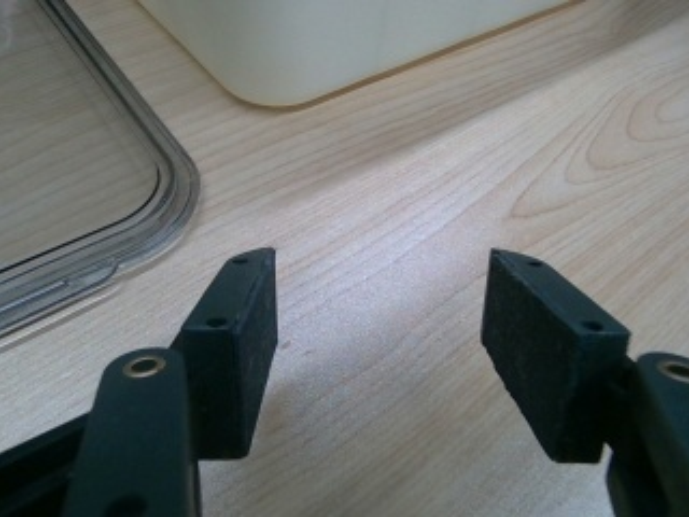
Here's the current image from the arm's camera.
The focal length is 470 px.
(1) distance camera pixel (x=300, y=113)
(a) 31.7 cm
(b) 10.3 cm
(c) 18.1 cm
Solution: (c)
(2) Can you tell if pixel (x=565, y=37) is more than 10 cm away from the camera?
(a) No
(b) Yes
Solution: (b)
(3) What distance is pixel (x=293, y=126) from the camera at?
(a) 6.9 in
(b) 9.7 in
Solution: (a)
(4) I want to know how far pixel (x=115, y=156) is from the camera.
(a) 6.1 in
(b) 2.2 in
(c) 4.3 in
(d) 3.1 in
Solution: (a)
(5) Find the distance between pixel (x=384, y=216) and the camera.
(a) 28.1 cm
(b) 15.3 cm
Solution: (b)
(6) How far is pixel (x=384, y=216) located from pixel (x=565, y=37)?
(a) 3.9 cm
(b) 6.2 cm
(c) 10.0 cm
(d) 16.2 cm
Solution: (d)
